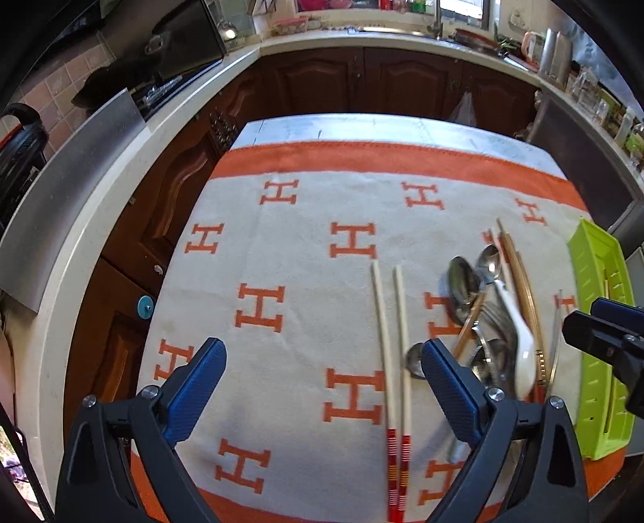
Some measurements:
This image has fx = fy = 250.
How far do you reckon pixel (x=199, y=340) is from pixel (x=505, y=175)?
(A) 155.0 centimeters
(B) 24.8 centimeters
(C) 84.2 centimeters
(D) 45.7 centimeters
(D)
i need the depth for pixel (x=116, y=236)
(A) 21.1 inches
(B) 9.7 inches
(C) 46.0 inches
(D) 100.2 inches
(B)
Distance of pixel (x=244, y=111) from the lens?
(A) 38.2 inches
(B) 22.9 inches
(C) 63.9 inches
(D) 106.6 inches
(B)
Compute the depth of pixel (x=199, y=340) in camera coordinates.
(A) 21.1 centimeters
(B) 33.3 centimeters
(A)
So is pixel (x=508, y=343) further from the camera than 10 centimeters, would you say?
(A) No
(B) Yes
(B)
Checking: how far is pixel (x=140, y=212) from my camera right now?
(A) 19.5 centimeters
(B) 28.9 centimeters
(B)
